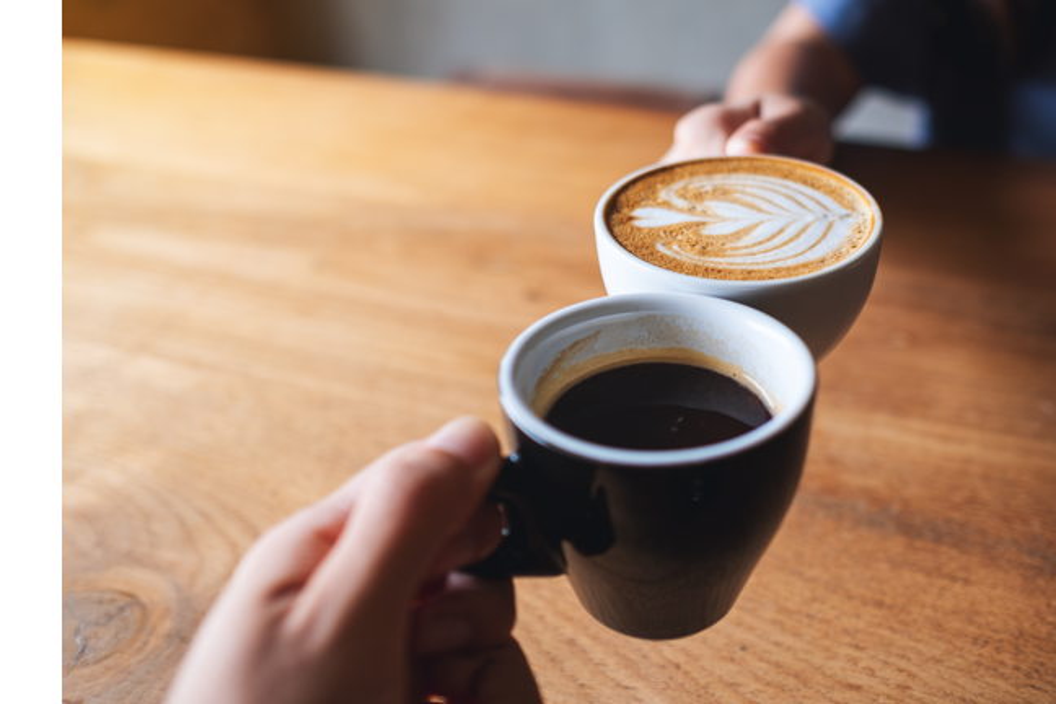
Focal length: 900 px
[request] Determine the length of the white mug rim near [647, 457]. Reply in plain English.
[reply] Maybe 3.2 inches.
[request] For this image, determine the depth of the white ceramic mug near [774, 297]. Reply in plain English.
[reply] I'd say 11.2 inches.
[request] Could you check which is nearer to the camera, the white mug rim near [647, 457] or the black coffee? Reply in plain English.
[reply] Going with the white mug rim.
